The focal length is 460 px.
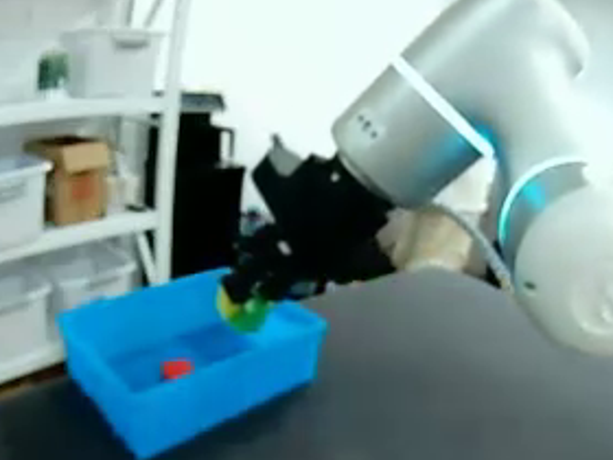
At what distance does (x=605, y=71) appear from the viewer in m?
2.608

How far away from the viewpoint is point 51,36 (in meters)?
1.515

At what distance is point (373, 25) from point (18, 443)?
116.12 inches

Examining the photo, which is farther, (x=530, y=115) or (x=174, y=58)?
(x=174, y=58)

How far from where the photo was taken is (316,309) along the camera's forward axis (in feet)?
2.179

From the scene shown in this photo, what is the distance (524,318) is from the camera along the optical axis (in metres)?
0.756

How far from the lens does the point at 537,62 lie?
258mm

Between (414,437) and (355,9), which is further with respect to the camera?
(355,9)

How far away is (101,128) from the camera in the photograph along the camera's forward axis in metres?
1.775

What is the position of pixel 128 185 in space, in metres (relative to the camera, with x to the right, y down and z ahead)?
(-0.661, -0.195, 1.652)

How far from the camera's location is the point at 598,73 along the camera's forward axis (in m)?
2.645

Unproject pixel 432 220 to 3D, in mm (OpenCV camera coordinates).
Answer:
(483, -51, 1757)

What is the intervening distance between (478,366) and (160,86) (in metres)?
1.711

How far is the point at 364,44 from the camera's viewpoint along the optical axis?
275.9cm

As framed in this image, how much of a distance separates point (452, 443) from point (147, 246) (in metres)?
1.573

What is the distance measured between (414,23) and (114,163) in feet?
7.474

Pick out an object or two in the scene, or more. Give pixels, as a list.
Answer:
- box (187,371)

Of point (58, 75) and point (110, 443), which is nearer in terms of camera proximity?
point (110, 443)
